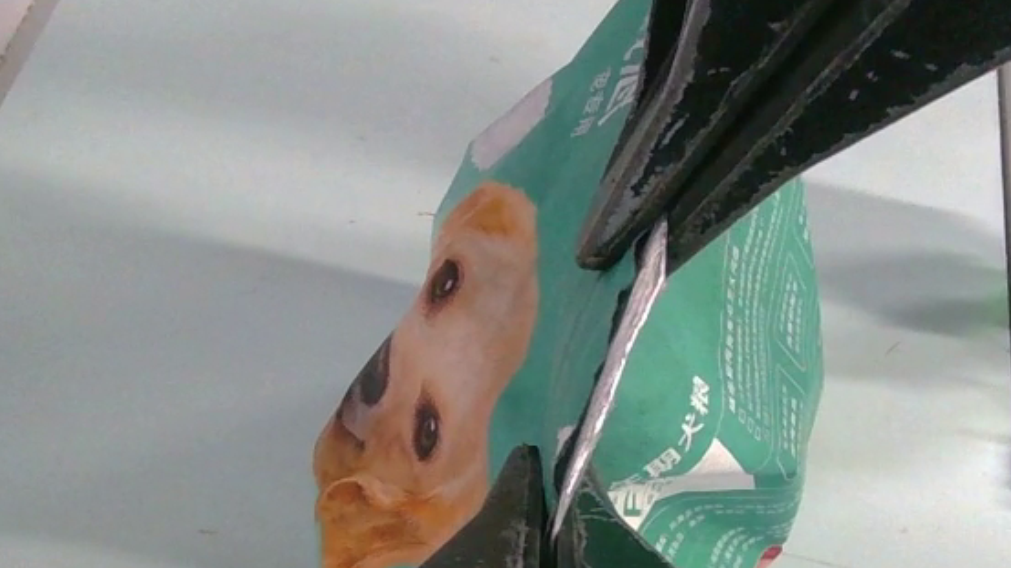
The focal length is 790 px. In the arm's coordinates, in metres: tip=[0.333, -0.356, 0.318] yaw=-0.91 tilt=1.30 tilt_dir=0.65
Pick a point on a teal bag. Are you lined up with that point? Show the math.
Teal bag: pixel (470, 388)
Going straight down, the gripper lands at: (551, 464)
Error right in the image ≈ -0.018 m
Error up in the image ≈ 0.027 m
Image right, in the arm's axes = (cos(yaw), sin(yaw)) = (cos(-0.91), sin(-0.91)) = (0.614, -0.790)
Image up, in the arm's axes = (-sin(yaw), cos(yaw)) = (0.790, 0.614)
Move = error right × image right + error up × image up = -0.018 × (0.614, -0.790) + 0.027 × (0.790, 0.614) = (0.010, 0.031) m
Target = tip + move = (0.333, -0.356) + (0.010, 0.031) = (0.343, -0.325) m
Length of the move = √(0.010² + 0.031²) = 0.033 m
Lined up (within 0.02 m)? 0.033 ≥ 0.02, so no
